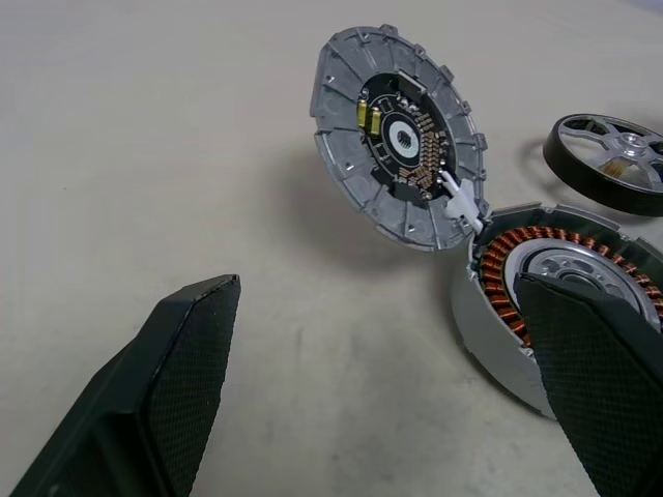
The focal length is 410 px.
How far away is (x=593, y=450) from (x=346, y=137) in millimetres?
112

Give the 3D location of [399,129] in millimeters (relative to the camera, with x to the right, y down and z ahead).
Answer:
(27, -48, 163)

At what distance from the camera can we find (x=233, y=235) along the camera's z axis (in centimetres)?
18.2

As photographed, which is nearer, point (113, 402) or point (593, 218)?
point (113, 402)

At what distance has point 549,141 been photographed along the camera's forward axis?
24.3 cm

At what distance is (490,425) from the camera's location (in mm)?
140

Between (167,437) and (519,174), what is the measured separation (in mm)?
244

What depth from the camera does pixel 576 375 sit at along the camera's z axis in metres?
0.077

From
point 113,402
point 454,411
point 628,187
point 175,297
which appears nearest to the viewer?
point 113,402

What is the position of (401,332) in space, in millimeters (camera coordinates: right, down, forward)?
(27, 33, 163)

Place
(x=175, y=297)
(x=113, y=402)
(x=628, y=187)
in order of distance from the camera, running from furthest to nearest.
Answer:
(x=628, y=187) → (x=175, y=297) → (x=113, y=402)

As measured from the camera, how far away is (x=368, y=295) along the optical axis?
0.568 feet

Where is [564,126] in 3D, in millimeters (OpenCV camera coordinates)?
(140, -74, 247)

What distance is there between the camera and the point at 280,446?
0.128m

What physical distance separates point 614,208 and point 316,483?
0.667ft

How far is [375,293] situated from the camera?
17.4cm

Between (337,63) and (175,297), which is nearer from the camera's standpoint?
(175,297)

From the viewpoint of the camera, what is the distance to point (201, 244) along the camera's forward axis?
0.175 meters

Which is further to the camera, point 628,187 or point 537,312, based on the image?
point 628,187

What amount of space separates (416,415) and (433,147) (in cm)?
10.4

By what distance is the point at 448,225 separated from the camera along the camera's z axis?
162mm

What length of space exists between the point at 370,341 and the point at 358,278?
3.0cm

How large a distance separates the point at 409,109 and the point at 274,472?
0.142 m
